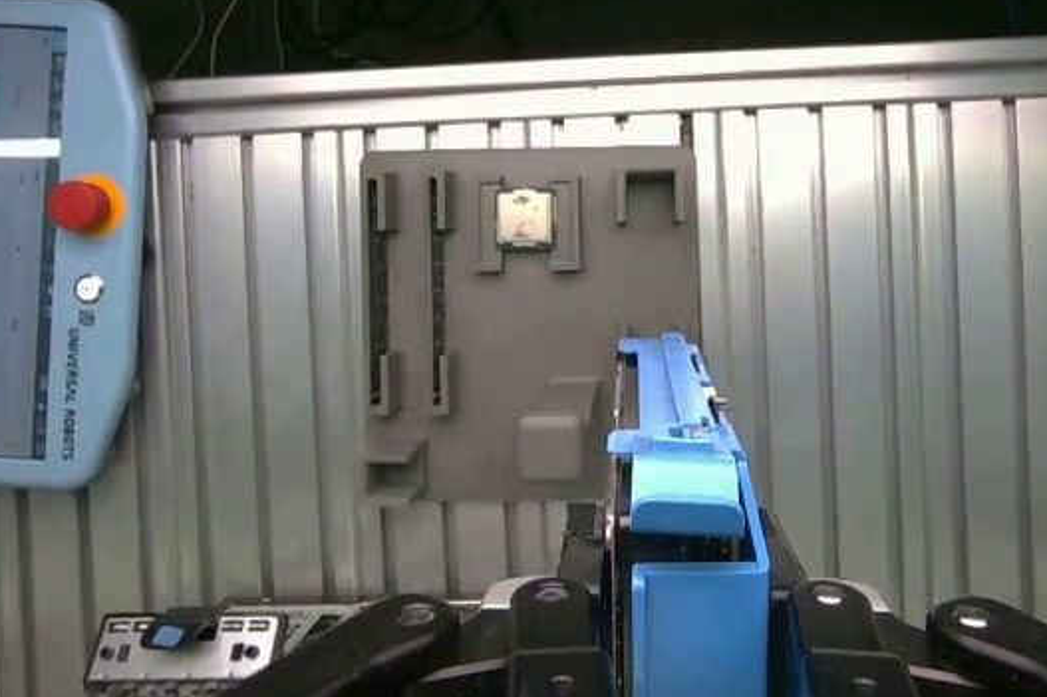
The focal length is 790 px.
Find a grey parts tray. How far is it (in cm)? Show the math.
Position in the image: (515, 263)
Edges: (367, 328), (697, 322)
Apparent span = √((697 - 367)² + (328 - 322)²) = 330 px
True span ≈ 19.8 cm
Distance from the camera = focal length × true span / apparent span = 790 × 19.8 / 330 = 47.4 cm
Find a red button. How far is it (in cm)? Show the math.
Position in the image: (78, 203)
Edges: (79, 181), (79, 231)
Apparent span = 231 - 181 = 50 px
True span ≈ 2.8 cm
Distance from the camera = focal length × true span / apparent span = 790 × 2.8 / 50 = 44.2 cm
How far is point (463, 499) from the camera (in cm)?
48.5
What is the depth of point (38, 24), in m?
0.462
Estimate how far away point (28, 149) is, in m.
0.464
